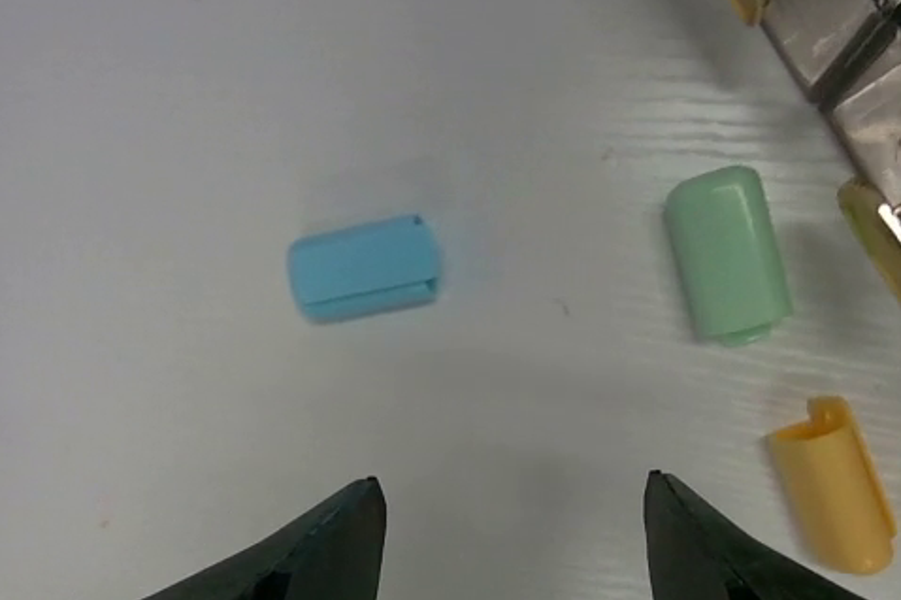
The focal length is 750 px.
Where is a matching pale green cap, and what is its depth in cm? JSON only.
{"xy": [728, 253], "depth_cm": 18.1}
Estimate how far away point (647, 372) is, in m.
0.20
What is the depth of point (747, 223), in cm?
18.1
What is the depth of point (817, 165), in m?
0.19
